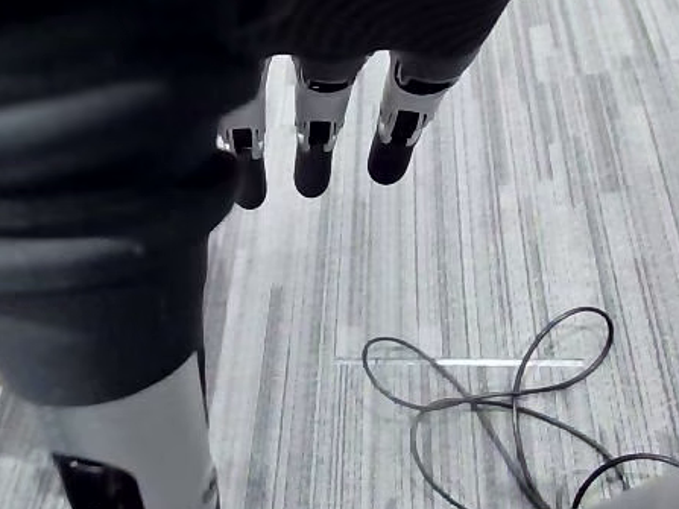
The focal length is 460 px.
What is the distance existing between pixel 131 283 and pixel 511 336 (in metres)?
0.658

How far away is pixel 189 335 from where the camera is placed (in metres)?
0.066

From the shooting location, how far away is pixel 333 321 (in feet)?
2.330

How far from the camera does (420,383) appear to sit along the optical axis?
647 mm

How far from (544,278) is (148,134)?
698 mm

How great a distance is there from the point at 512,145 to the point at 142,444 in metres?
0.802

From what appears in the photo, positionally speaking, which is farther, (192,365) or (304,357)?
(304,357)

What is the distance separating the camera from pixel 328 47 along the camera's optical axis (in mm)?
87

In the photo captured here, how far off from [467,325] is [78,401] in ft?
2.131

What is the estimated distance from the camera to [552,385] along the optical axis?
0.616m

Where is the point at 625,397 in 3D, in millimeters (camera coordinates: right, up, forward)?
(339, -171, 593)

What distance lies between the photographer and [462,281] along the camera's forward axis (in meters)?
0.698

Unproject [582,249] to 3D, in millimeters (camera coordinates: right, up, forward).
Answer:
(335, 6, 683)

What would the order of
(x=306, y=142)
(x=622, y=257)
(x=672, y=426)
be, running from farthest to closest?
(x=622, y=257)
(x=672, y=426)
(x=306, y=142)

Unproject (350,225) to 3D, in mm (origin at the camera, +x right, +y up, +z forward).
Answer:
(15, 48, 776)

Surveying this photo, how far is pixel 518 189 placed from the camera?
0.744 m

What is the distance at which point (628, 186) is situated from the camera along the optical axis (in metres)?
0.710

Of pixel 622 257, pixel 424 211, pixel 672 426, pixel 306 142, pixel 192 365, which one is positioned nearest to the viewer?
pixel 192 365

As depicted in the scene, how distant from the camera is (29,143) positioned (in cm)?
4.2

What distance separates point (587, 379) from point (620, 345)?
0.060 metres

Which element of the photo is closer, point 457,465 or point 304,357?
point 457,465

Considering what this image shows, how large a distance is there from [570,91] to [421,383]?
1.768 feet

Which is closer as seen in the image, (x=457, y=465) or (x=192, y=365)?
(x=192, y=365)
